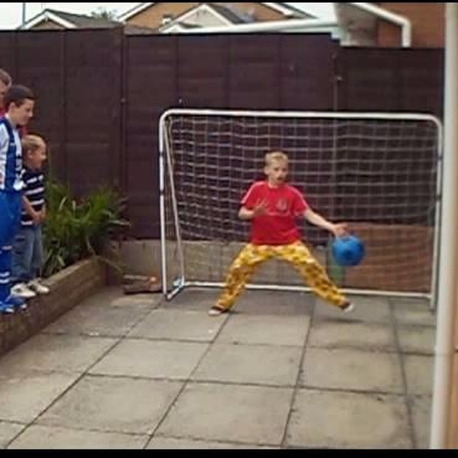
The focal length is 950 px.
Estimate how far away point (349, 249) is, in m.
5.74
